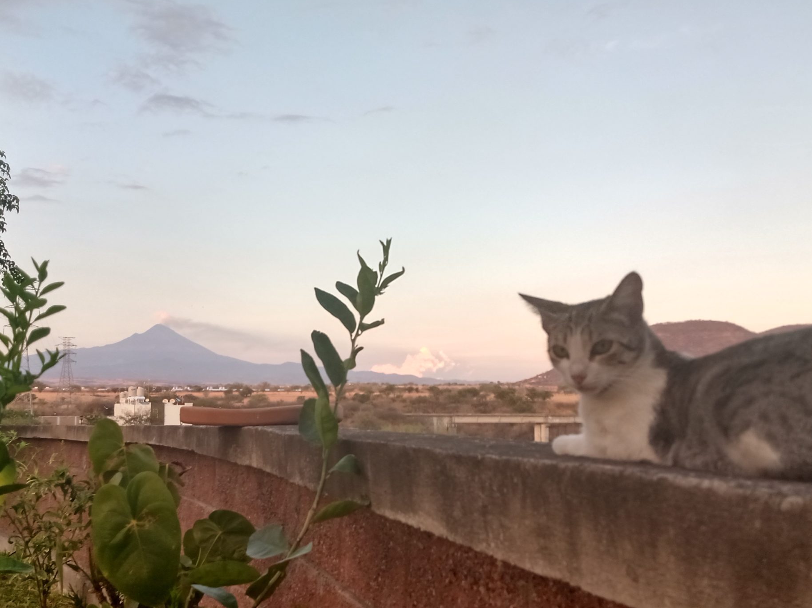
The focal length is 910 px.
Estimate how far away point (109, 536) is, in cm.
57.1
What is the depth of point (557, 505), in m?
0.51
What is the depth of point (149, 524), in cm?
57.6
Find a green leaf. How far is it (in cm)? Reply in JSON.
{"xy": [137, 538], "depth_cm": 57.5}
